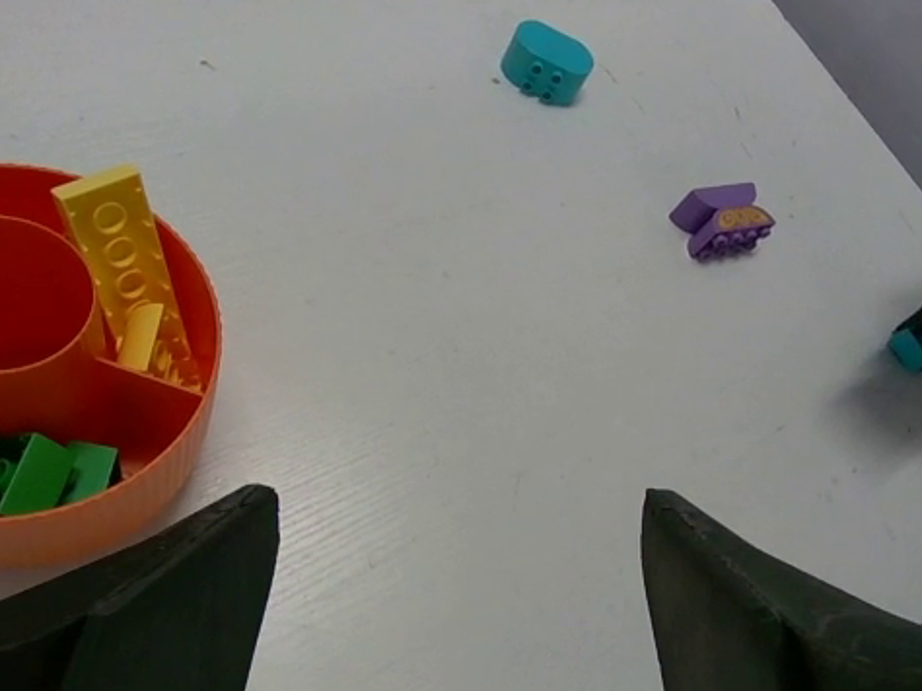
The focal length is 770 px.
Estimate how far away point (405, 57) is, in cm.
54.2
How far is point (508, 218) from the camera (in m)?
0.515
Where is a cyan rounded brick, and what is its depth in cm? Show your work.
Location: (547, 59)
Edges: (509, 45), (584, 82)
Size in the image = √((584 - 509)² + (82 - 45)²) = 84 px
True size ≈ 6.1 cm
Distance from the camera = focal length · true size / size in the image = 770 · 6.1 / 84 = 55.9 cm
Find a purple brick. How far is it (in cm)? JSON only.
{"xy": [722, 218], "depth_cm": 54.7}
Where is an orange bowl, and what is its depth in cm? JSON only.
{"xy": [80, 526], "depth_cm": 28.2}
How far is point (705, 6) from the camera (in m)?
0.718
